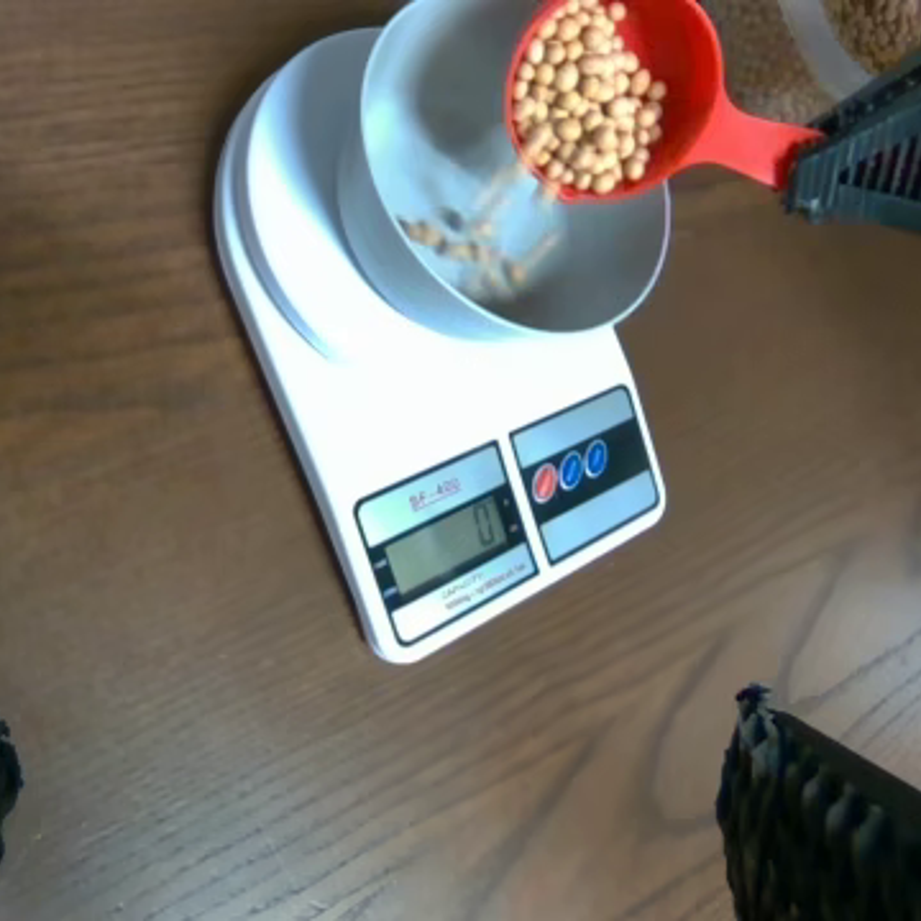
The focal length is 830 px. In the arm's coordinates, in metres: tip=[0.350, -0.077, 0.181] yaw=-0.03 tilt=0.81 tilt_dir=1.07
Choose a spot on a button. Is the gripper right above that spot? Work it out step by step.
Button: pixel (548, 472)
Going straight down, the gripper lands at: (106, 697)
Offset right in the image: about 0.158 m
Offset up in the image: about 0.087 m
Image right, in the arm's axes = (cos(yaw), sin(yaw)) = (cos(-0.03), sin(-0.03)) = (1.000, -0.030)
Image up, in the arm's axes = (-sin(yaw), cos(yaw)) = (0.030, 1.000)
Move = offset right * image right + offset up * image up = 0.158 * (1.000, -0.030) + 0.087 * (0.030, 1.000) = (0.161, 0.082) m
Goal = tip + move = (0.350, -0.077) + (0.161, 0.082) = (0.511, 0.005) m
Distance to move = sqrt(0.161^2 + 0.082^2) = 0.181 m
Lined up (within 0.02 m)? 0.181 >= 0.02, so no
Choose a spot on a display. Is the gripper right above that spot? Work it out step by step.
Display: pixel (461, 535)
Going straight down, the gripper lands at: (106, 697)
Offset right in the image: about 0.119 m
Offset up in the image: about 0.059 m
Image right, in the arm's axes = (cos(yaw), sin(yaw)) = (cos(-0.03), sin(-0.03)) = (1.000, -0.030)
Image up, in the arm's axes = (-sin(yaw), cos(yaw)) = (0.030, 1.000)
Move = offset right * image right + offset up * image up = 0.119 * (1.000, -0.030) + 0.059 * (0.030, 1.000) = (0.121, 0.055) m
Goal = tip + move = (0.350, -0.077) + (0.121, 0.055) = (0.471, -0.022) m
Distance to move = sqrt(0.121^2 + 0.055^2) = 0.133 m
Lined up (within 0.02 m)? 0.133 >= 0.02, so no
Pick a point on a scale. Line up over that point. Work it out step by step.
Scale: pixel (474, 443)
Going straight down, the gripper lands at: (106, 697)
Offset right in the image: about 0.122 m
Offset up in the image: about 0.093 m
Image right, in the arm's axes = (cos(yaw), sin(yaw)) = (cos(-0.03), sin(-0.03)) = (1.000, -0.030)
Image up, in the arm's axes = (-sin(yaw), cos(yaw)) = (0.030, 1.000)
Move = offset right * image right + offset up * image up = 0.122 * (1.000, -0.030) + 0.093 * (0.030, 1.000) = (0.125, 0.089) m
Goal = tip + move = (0.350, -0.077) + (0.125, 0.089) = (0.475, 0.012) m
Distance to move = sqrt(0.125^2 + 0.089^2) = 0.153 m
Lined up before the move (within 0.02 m)? 0.153 >= 0.02, so no
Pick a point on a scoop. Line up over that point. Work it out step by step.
Scoop: pixel (717, 136)
Going straight down, the gripper lands at: (106, 697)
Offset right in the image: about 0.147 m
Offset up in the image: about 0.169 m
Image right, in the arm's axes = (cos(yaw), sin(yaw)) = (cos(-0.03), sin(-0.03)) = (1.000, -0.030)
Image up, in the arm's axes = (-sin(yaw), cos(yaw)) = (0.030, 1.000)
Move = offset right * image right + offset up * image up = 0.147 * (1.000, -0.030) + 0.169 * (0.030, 1.000) = (0.152, 0.165) m
Goal = tip + move = (0.350, -0.077) + (0.152, 0.165) = (0.502, 0.088) m
Distance to move = sqrt(0.152^2 + 0.165^2) = 0.224 m
Lined up before the move (within 0.02 m)? 0.224 >= 0.02, so no
